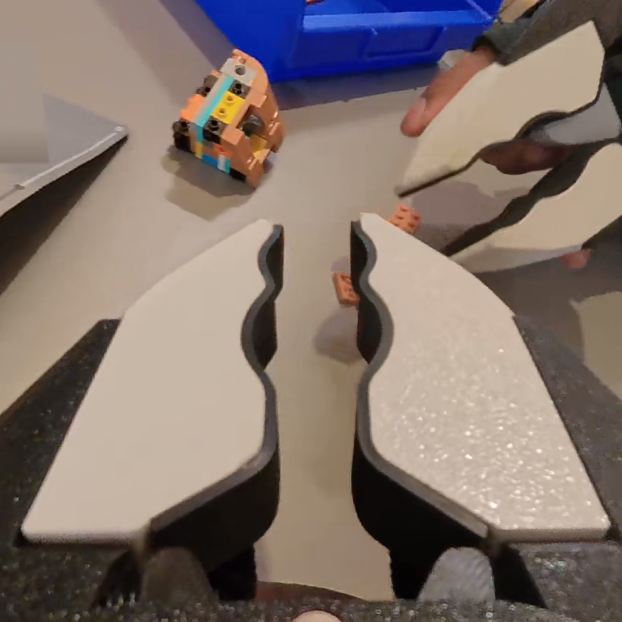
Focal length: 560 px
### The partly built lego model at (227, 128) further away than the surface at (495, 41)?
Yep

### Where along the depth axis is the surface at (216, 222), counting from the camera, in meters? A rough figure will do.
0.27 meters

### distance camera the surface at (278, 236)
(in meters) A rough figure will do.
0.12 meters

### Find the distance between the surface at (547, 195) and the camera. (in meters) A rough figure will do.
0.20 meters

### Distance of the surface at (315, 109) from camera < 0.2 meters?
Nope

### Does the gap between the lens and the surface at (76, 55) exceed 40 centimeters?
Nope

